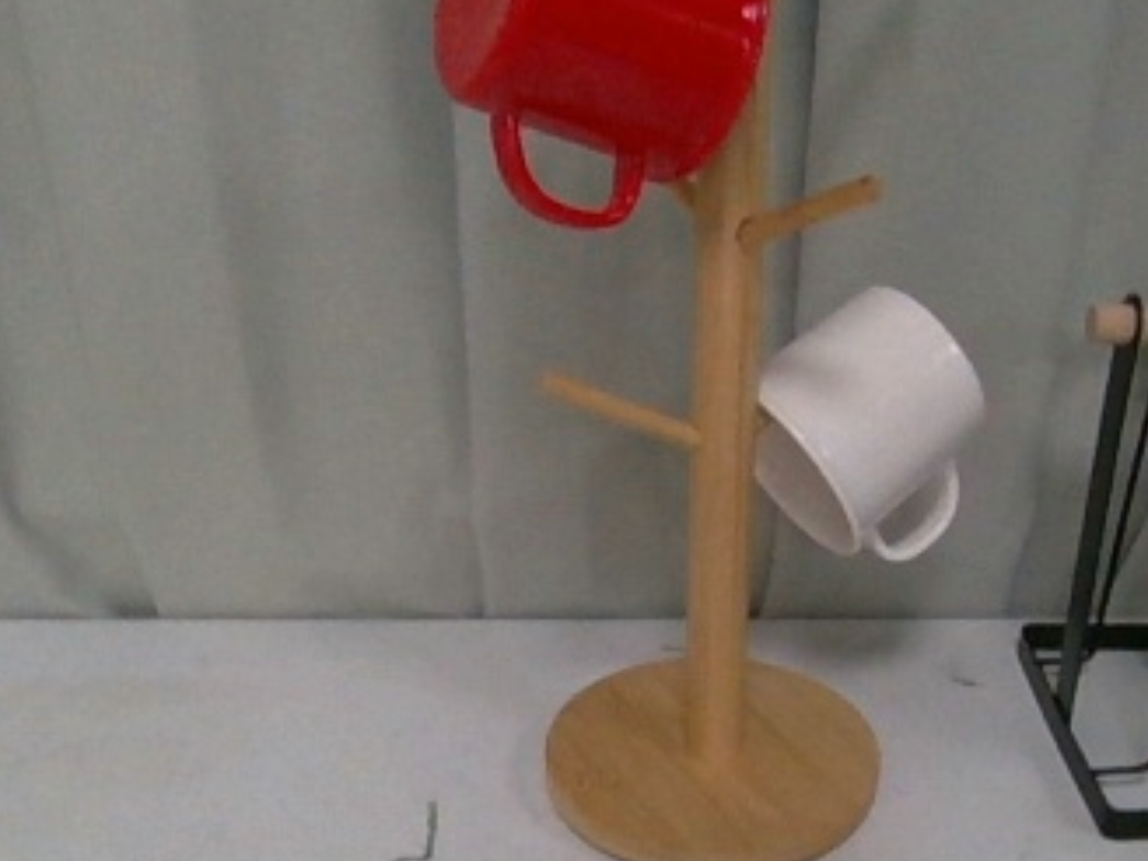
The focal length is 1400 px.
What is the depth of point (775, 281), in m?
0.518
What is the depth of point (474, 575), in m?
0.601
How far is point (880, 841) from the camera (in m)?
0.502
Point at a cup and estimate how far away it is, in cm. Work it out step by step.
Location: (603, 8)
Edge pixels: (439, 1), (742, 98)
Apparent span = sqrt((742 - 439)^2 + (98 - 1)^2) = 318 px
Real span ≈ 8.7 cm
Distance from the camera = focal length * real span / apparent span = 1400 * 8.7 / 318 = 38.3 cm
